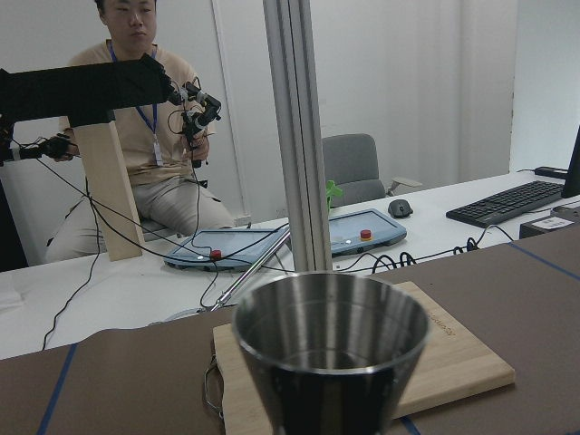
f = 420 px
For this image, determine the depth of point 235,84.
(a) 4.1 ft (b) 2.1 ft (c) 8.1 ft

c

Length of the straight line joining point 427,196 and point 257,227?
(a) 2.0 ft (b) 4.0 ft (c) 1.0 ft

a

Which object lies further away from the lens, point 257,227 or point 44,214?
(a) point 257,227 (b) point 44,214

b

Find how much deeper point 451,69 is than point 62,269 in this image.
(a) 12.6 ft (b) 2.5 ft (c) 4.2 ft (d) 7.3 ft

c

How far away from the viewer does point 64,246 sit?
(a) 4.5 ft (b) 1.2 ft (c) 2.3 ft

a

